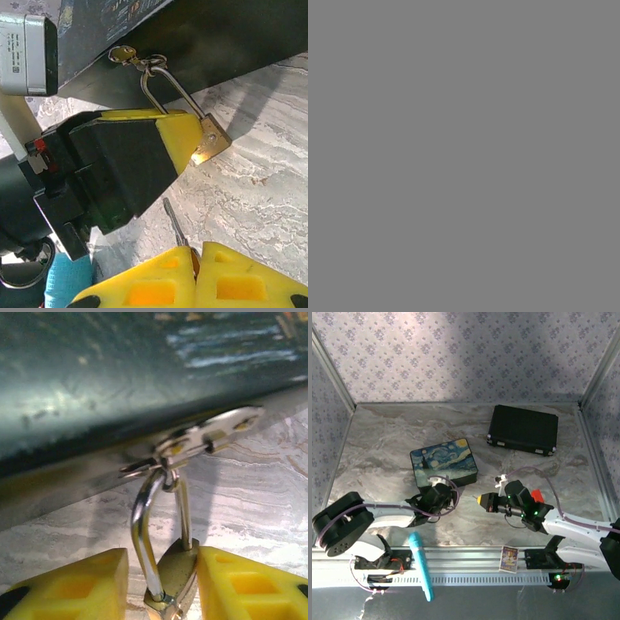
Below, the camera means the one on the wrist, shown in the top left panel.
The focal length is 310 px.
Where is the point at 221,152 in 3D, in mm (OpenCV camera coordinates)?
(46, -1, 208)

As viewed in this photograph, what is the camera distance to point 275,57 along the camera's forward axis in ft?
0.584

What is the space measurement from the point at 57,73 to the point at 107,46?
33 mm

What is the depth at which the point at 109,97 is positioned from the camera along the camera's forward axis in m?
0.269

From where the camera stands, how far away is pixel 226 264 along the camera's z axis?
0.077 metres

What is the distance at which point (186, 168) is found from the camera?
9.50 inches

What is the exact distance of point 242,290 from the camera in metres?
0.071

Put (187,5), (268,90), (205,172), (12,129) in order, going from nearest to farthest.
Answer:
1. (187,5)
2. (12,129)
3. (268,90)
4. (205,172)

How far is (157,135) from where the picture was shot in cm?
16.9

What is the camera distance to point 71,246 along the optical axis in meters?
0.166

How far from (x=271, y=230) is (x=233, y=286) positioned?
11.2cm

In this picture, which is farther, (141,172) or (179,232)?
(179,232)

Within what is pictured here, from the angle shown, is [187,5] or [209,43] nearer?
[187,5]

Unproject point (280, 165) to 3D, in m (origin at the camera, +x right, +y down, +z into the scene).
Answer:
(0.073, 0.007, 0.172)

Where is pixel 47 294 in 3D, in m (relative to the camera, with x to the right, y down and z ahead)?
(-0.101, 0.135, 0.312)

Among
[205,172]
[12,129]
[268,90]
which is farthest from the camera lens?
[205,172]

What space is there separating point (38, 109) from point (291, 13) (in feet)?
1.959

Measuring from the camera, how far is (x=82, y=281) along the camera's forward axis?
32.0cm

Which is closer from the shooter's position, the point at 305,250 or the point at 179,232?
the point at 305,250

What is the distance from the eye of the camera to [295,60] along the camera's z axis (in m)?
0.173

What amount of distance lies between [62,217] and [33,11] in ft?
2.032

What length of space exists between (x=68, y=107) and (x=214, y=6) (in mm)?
397
